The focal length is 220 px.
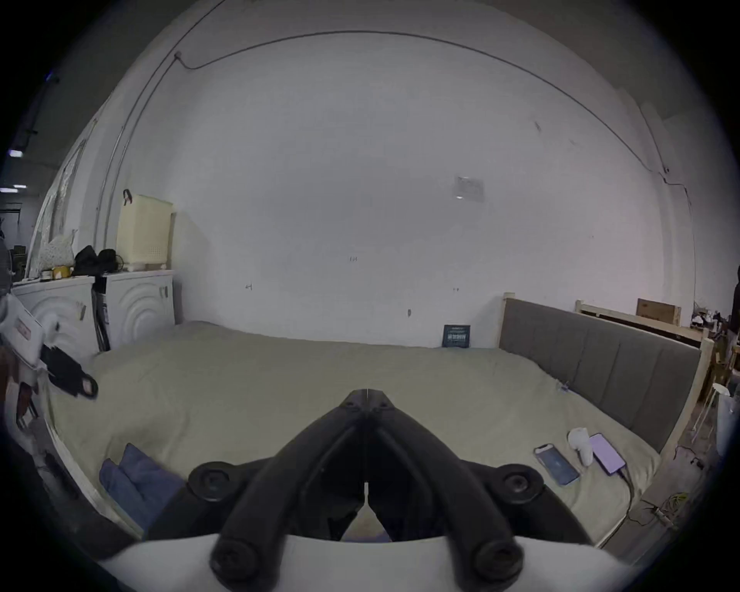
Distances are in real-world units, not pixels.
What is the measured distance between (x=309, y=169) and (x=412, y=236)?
736mm

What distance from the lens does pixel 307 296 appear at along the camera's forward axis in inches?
48.05

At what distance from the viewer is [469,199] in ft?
3.857

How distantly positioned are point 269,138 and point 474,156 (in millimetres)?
1355

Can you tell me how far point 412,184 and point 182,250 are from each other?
163.9cm

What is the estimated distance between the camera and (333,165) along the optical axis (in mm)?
1141

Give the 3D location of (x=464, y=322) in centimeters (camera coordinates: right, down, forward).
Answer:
(57.5, 16.1, 125.1)

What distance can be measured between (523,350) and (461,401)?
1.855 feet

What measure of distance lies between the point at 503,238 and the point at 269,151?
160.8 cm

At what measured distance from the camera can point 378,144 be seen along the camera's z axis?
1.128m

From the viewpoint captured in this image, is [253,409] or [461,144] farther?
[461,144]

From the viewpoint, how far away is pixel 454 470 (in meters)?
0.049

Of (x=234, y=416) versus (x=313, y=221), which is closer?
(x=234, y=416)

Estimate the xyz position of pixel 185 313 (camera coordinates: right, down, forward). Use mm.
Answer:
(-1340, 121, 1222)

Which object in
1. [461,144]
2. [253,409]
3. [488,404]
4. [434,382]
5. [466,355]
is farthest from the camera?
[461,144]

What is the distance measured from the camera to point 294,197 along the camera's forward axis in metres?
1.159

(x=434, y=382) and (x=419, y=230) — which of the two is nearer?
(x=434, y=382)

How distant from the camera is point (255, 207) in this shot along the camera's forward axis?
115.9 cm

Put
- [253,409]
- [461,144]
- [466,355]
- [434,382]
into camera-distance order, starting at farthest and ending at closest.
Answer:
[461,144]
[466,355]
[434,382]
[253,409]

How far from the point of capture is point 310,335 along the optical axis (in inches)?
48.90

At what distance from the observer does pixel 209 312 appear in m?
1.223

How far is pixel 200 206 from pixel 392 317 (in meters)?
1.520

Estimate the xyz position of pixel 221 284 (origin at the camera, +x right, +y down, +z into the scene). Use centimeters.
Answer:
(-96.2, -7.9, 120.6)
